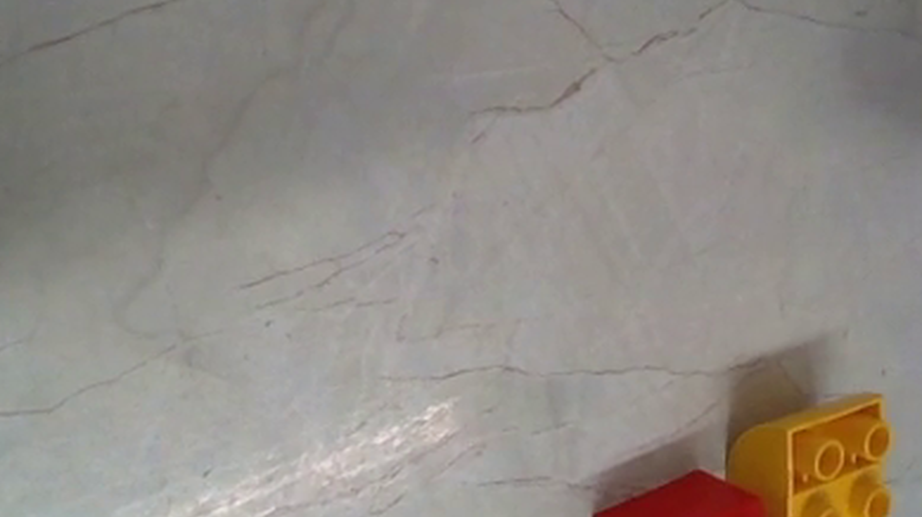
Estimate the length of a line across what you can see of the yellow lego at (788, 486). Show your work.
Actual span ≈ 3.4 cm
Edge pixels: (735, 486), (887, 488)
Span in pixels = √((887 − 735)² + (488 − 486)²) = 152 px
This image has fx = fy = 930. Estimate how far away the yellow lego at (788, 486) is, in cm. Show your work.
Depth = focal length × actual span / span in pixels = 930 × 3.4 / 152 = 20.8 cm
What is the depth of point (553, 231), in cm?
18.7
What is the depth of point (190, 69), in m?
0.150
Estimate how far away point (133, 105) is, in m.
0.147
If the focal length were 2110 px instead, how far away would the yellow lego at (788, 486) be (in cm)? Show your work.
Depth = focal length × actual span / span in pixels = 2110 × 3.4 / 152 = 47.2 cm
